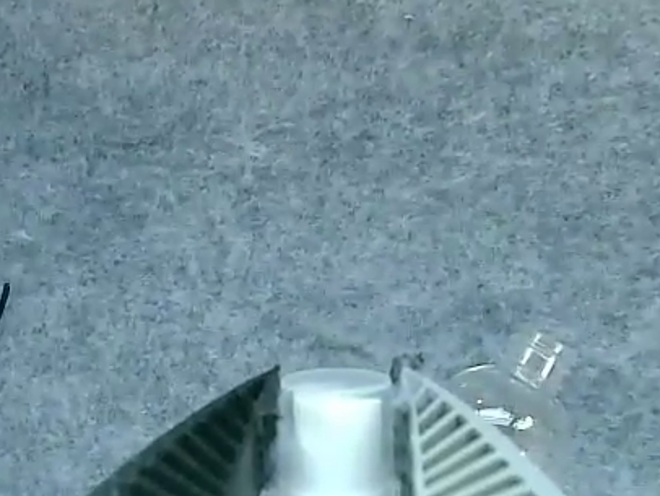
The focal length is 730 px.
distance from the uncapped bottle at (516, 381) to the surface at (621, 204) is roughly 0.064 m
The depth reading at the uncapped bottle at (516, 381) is 0.235 m.
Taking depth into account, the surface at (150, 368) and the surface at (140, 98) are 0.094 m apart.
